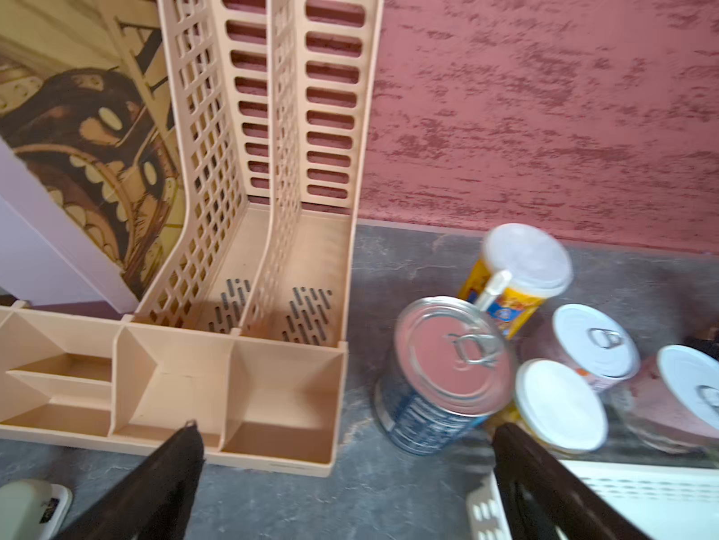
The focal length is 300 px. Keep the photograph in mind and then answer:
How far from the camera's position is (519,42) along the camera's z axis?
0.327m

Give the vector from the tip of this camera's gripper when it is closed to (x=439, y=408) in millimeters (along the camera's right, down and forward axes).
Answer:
(54, 32, 99)

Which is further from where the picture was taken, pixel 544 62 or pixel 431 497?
pixel 544 62

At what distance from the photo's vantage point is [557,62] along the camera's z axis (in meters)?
0.340

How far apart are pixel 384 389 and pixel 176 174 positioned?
27.0 cm

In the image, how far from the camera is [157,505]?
0.072m

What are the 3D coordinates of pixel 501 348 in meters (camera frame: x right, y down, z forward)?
(0.103, 0.053, 0.227)

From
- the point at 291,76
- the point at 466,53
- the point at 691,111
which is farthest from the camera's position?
the point at 691,111

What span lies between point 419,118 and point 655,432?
391 mm

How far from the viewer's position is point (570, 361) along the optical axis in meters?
0.290

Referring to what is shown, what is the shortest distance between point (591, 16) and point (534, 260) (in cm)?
26.2

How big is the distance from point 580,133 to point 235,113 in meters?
0.432

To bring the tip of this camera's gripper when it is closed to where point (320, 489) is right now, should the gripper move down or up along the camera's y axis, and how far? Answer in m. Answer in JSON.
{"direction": "down", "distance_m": 0.118}

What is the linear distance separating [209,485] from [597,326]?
0.383 m

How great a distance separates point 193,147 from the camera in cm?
27.8

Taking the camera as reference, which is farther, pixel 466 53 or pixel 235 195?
pixel 235 195

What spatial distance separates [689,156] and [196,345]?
24.64 inches

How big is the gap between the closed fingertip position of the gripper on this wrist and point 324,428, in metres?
0.193

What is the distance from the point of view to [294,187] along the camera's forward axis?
385mm

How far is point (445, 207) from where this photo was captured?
1.586ft

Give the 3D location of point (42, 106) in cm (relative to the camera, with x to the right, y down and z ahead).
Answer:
(-19.4, -9.3, 17.6)

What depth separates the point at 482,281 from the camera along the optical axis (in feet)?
0.816

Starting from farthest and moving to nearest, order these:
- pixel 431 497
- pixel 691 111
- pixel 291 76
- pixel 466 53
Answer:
pixel 691 111
pixel 466 53
pixel 291 76
pixel 431 497

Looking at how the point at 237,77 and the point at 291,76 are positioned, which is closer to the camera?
the point at 291,76

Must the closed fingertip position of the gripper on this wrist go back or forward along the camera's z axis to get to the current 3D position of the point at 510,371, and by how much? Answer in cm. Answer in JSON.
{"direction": "forward", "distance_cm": 12.1}

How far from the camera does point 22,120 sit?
16.5 centimetres

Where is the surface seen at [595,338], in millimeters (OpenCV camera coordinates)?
(230, 62, 306)
